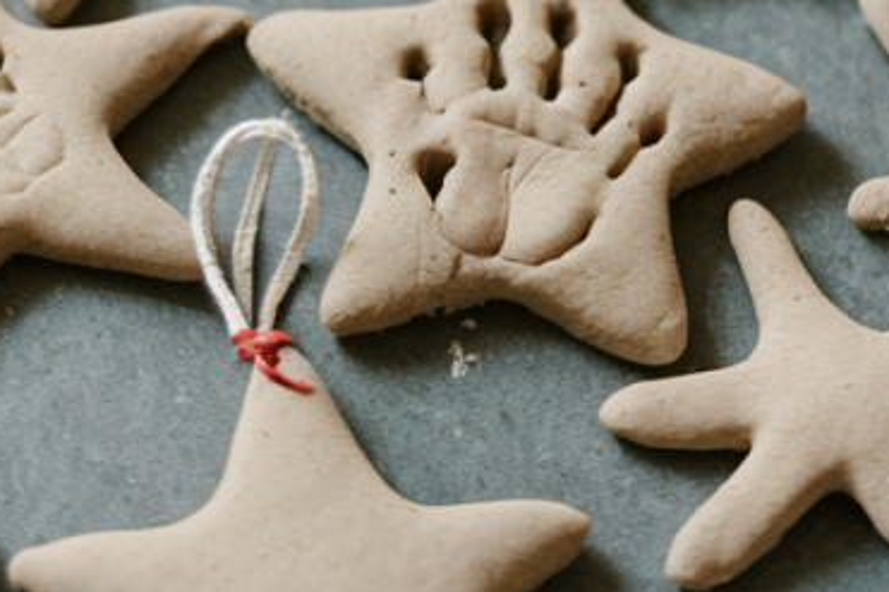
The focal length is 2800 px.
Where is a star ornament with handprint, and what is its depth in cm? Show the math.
Pixel: (525, 135)
Endpoints: (255, 61), (789, 135)
Apparent size = √((789 − 255)² + (135 − 61)²) = 539 px
Real size ≈ 9.2 cm
Depth = focal length × real size / apparent size = 2800 × 9.2 / 539 = 47.8 cm
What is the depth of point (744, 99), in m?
0.477
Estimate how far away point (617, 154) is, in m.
0.473
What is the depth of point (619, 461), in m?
0.453
